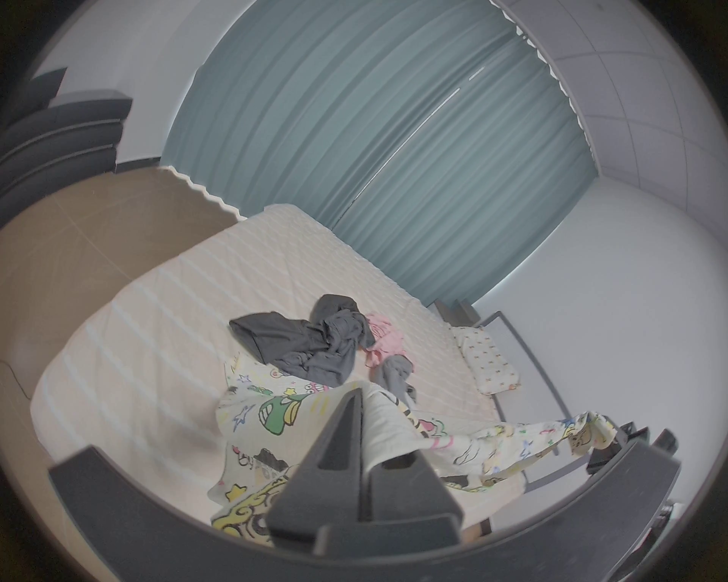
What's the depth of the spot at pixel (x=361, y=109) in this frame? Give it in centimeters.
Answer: roughly 103 centimetres
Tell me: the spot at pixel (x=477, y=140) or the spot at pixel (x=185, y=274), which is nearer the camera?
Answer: the spot at pixel (x=185, y=274)
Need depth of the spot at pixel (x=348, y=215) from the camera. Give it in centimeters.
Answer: roughly 147 centimetres
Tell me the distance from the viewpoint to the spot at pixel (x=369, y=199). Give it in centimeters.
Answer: roughly 141 centimetres
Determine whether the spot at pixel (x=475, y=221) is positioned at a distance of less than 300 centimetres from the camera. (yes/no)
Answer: yes
